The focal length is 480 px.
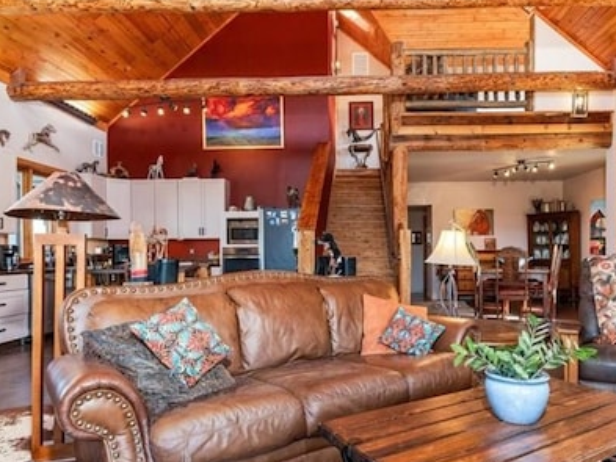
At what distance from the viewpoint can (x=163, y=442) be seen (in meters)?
1.71

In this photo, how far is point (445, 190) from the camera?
9.40 metres

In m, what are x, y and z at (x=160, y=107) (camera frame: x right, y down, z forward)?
(-2.28, -1.93, 7.82)

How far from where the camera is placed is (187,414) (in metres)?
1.80

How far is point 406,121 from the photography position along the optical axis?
595 cm

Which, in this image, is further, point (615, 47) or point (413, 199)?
point (413, 199)

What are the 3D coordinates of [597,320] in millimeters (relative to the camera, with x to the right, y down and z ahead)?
(1979, 609, 3065)

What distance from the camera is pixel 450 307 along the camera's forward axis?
4684mm

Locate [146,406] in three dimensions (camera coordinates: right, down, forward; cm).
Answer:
(-61, 67, 185)

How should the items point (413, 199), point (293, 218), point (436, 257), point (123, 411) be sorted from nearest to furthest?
point (123, 411) < point (436, 257) < point (293, 218) < point (413, 199)

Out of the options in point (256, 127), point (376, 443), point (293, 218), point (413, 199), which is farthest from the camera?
point (413, 199)

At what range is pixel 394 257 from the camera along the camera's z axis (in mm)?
5840

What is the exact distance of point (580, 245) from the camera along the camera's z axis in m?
8.22

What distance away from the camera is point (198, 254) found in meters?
7.77

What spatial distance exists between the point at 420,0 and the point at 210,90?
2.70 meters

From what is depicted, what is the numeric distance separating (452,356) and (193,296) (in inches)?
57.8

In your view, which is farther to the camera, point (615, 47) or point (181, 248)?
point (181, 248)

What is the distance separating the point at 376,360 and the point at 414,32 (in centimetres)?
743

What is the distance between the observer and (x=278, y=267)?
6856 millimetres

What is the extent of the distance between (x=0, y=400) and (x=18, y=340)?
2.21 metres

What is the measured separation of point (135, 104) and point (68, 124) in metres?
1.13

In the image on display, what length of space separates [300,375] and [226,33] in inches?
277
